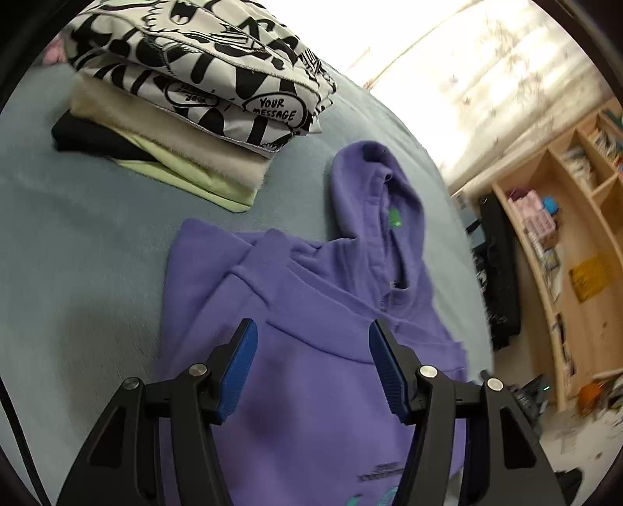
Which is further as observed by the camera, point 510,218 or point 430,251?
point 510,218

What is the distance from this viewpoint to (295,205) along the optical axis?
0.993 ft

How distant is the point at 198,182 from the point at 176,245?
2.72 inches

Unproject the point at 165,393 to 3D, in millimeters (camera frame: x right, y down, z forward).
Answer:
(-51, 46, 65)

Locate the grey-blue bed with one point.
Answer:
[77, 233]

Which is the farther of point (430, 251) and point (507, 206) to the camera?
point (507, 206)

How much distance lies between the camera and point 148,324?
0.479 ft

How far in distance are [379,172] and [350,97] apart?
1.960ft

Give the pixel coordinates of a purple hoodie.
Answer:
(311, 296)

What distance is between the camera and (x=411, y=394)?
0.228 feet

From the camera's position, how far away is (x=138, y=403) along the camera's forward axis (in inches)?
2.11

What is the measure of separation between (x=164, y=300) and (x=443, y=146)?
1347 millimetres

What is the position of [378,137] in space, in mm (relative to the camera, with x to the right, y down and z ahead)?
(220, -409, 680)

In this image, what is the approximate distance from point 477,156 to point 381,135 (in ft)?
2.395

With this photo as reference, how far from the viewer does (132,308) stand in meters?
0.142

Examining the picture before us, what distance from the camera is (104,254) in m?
0.139

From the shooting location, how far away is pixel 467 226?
115.2cm

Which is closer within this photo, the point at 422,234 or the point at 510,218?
the point at 422,234

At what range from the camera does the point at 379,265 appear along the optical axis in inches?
12.61
